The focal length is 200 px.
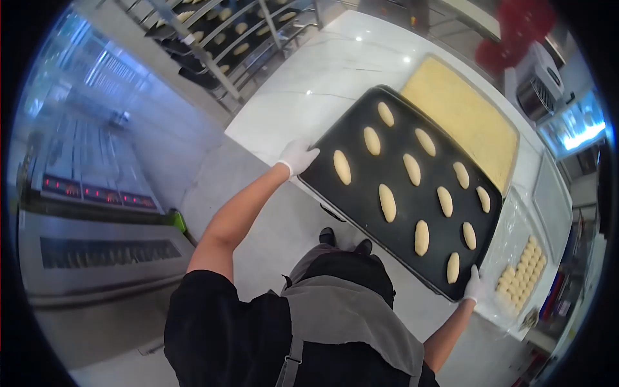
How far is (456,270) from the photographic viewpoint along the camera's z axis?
0.39 meters

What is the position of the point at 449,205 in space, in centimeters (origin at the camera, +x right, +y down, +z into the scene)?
(38.3, 4.3, 44.4)

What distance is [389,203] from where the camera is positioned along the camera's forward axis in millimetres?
465

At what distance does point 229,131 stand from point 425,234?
0.79 meters

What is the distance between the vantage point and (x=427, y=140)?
50.1cm

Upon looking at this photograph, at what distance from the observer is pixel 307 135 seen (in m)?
0.70

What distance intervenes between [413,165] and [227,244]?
50.1 centimetres

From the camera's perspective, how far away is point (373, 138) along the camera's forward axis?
20.22 inches

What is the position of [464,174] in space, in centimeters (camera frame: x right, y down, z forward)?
(47.0, -4.4, 46.5)

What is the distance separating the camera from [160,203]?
1418mm

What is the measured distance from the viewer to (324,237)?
138.7 centimetres

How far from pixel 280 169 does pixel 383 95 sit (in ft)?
1.32

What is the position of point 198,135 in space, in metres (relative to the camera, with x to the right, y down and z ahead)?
(-0.948, -0.455, 1.446)

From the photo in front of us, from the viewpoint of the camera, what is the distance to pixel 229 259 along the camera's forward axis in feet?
1.10

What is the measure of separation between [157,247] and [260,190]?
56.20 inches

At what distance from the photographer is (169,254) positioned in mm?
1193
